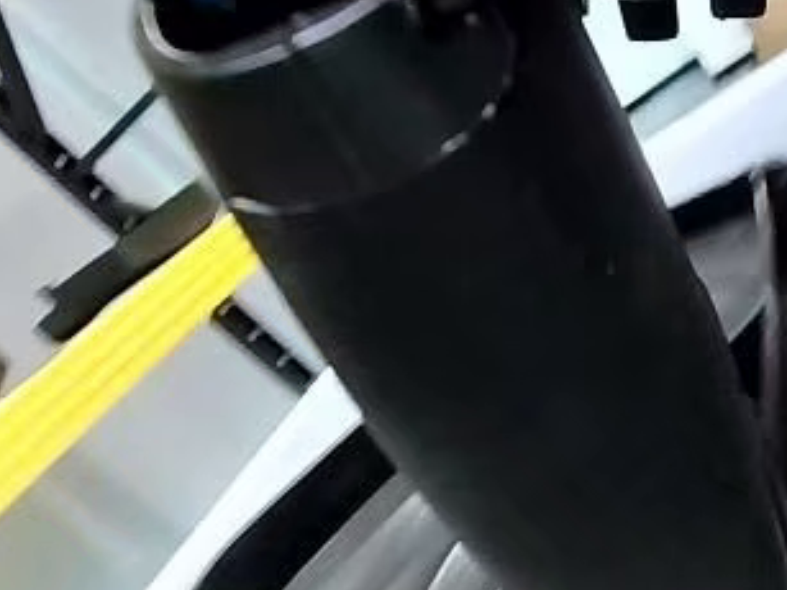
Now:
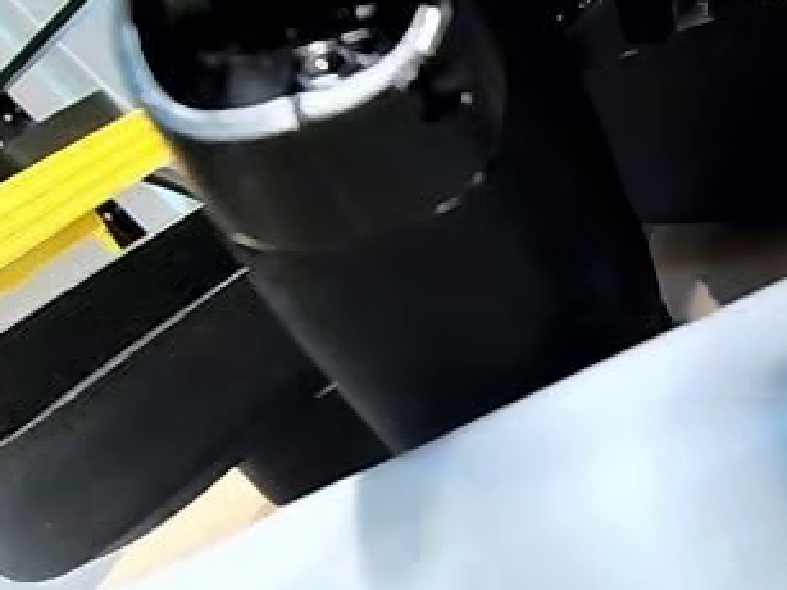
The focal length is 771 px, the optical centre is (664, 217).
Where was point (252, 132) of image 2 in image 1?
moved
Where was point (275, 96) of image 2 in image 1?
moved
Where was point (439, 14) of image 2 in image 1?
moved
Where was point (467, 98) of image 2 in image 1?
on the gripper
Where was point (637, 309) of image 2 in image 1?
on the gripper
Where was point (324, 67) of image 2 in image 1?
moved
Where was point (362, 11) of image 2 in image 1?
moved
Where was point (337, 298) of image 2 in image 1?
on the gripper
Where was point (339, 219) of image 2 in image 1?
on the gripper
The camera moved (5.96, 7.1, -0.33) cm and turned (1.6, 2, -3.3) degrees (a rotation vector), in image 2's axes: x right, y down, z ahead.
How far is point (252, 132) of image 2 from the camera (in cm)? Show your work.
Match in image 1: it moved, so can't triangulate
Depth by eye ≈ 6.1 cm
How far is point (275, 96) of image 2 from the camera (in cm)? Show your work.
Match in image 1: it moved, so can't triangulate
Depth by eye ≈ 6.2 cm
